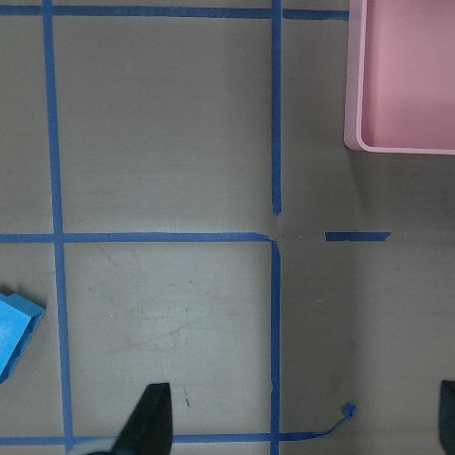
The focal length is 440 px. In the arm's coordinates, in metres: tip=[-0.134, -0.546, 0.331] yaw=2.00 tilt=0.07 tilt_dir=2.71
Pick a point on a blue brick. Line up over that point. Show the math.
Blue brick: at (1, 337)
Going straight down, the gripper lands at: (272, 259)
Offset right in the image ≈ -0.291 m
Offset up in the image ≈ -0.073 m
Image right, in the arm's axes = (cos(yaw), sin(yaw)) = (cos(2.00), sin(2.00)) = (-0.416, 0.909)
Image up, in the arm's axes = (-sin(yaw), cos(yaw)) = (-0.909, -0.416)
Move = offset right · image right + offset up · image up = -0.291 · (-0.416, 0.909) + (-0.073) · (-0.909, -0.416) = (0.187, -0.234) m
Goal = tip + move = (-0.134, -0.546) + (0.187, -0.234) = (0.053, -0.780) m
Length of the move = √(0.187² + (-0.234)²) = 0.300 m
Lined up before moving (within 0.02 m)? 0.300 ≥ 0.02, so no
